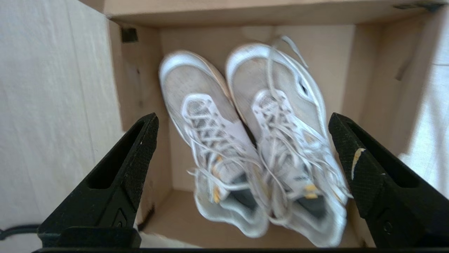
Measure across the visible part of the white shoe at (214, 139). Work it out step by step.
Actual span ≈ 26.2 cm
Opposite edges: (188, 51), (244, 234)
Span in pixels = √((244 − 188)² + (234 − 51)²) = 191 px
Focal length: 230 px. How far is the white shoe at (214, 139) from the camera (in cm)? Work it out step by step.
Distance from the camera = focal length × actual span / span in pixels = 230 × 26.2 / 191 = 31.5 cm
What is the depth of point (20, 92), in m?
0.464
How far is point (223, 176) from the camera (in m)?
0.285
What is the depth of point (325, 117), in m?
0.345
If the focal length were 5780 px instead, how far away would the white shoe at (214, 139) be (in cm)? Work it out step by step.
Distance from the camera = focal length × actual span / span in pixels = 5780 × 26.2 / 191 = 792.9 cm
